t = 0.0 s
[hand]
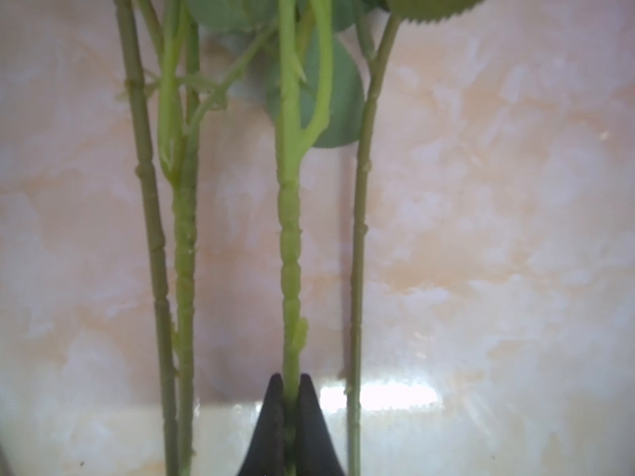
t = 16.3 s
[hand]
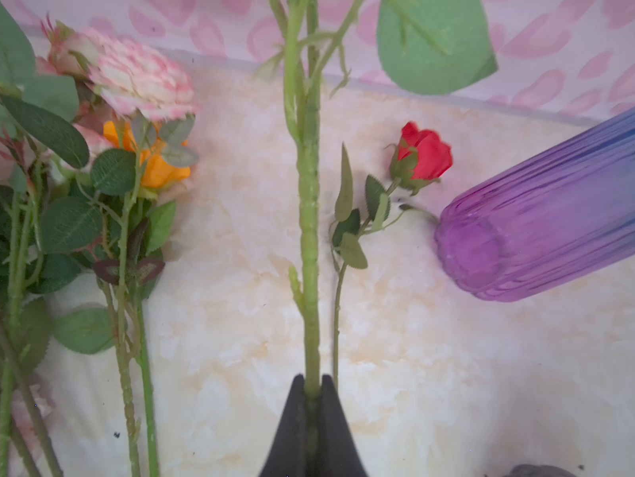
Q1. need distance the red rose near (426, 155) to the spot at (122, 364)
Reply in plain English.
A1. Straight line: 12.1 in.

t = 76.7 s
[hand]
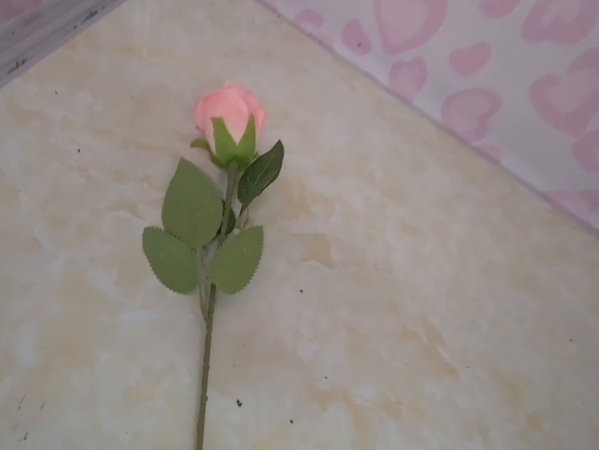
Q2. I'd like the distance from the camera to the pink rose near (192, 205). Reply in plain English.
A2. Close to 11.9 in.

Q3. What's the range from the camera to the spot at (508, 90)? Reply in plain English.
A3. Roughly 18.6 in.

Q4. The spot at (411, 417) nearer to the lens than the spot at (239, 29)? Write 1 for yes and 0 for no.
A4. 1

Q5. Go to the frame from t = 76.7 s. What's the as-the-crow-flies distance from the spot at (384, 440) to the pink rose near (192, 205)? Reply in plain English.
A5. approx 8.0 in

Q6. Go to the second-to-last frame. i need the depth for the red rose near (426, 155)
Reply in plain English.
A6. Somewhere near 10.5 in.

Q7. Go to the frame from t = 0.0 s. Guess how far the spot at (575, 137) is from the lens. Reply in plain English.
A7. Roughly 4.2 in.

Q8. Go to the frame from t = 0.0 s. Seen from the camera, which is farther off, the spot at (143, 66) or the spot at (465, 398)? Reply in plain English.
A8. The spot at (465, 398) is further.

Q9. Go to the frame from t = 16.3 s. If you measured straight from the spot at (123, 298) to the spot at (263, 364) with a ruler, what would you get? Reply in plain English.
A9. Somewhere around 4.7 in.

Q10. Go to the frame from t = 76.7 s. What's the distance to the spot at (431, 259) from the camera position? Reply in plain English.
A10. That's 15.0 in.

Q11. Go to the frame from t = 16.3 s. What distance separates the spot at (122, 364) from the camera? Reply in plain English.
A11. Somewhere near 7.6 in.

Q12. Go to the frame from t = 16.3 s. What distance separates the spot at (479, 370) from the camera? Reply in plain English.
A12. 9.9 in or so.

